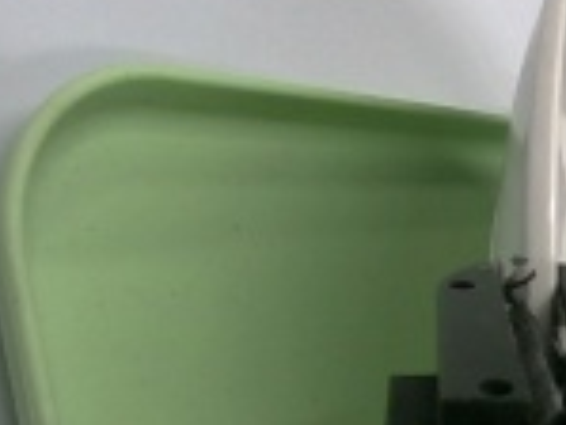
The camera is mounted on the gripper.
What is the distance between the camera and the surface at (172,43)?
18.2 centimeters

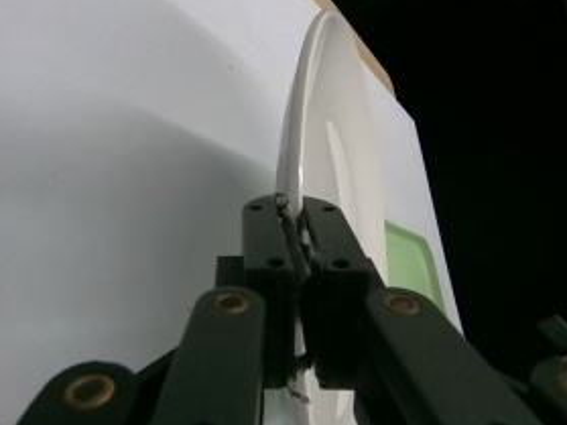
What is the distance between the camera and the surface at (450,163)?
169.1 centimeters

